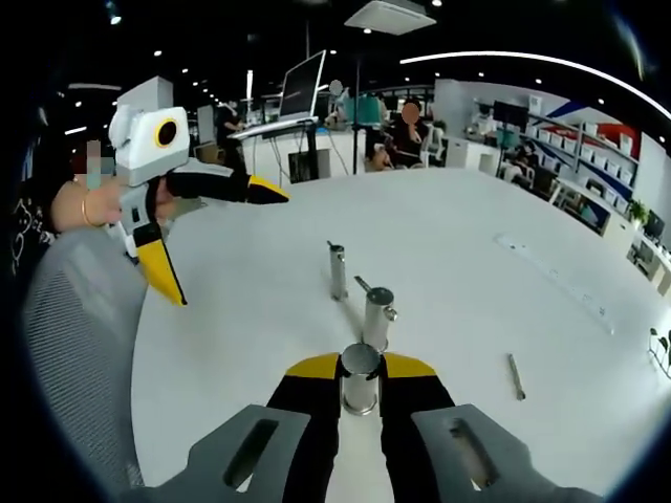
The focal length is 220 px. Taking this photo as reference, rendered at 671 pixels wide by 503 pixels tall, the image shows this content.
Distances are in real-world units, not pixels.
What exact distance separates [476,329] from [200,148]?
4.832m

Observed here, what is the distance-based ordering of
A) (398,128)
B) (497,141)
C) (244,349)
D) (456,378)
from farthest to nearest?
(497,141), (398,128), (244,349), (456,378)

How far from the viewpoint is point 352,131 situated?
1.865 metres

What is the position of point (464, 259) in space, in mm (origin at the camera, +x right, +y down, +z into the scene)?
(169, 5, 296)

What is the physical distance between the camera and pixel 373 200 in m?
0.470

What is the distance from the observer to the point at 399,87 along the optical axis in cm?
423.0

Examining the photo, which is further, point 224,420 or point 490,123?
point 490,123

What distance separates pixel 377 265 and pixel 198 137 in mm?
5161

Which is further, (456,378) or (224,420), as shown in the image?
(456,378)

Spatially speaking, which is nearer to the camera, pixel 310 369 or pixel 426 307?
pixel 310 369

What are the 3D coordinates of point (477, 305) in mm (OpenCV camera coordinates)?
(148, 57, 223)

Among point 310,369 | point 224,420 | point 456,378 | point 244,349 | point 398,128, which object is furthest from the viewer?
point 398,128

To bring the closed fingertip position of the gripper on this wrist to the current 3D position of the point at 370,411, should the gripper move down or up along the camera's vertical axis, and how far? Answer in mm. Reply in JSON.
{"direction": "down", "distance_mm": 53}

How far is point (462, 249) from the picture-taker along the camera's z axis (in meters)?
0.317

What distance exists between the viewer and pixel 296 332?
0.653 ft

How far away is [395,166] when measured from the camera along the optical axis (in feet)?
7.047

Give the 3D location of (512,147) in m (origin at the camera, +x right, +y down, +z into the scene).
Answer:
(2.809, -1.886, 2.738)

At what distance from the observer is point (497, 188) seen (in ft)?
2.156

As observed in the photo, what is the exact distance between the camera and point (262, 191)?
0.209 m

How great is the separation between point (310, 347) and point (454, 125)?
577.8cm

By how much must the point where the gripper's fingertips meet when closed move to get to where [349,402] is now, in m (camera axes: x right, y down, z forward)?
(-0.004, 0.038, 0.002)

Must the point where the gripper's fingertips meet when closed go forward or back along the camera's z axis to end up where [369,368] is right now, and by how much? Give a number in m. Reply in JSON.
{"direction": "back", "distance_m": 0.024}

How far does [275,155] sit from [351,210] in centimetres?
164.8

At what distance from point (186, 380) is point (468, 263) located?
1.208 feet

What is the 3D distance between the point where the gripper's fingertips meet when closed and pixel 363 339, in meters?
0.058

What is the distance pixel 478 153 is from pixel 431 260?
3456 mm

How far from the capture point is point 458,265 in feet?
0.934
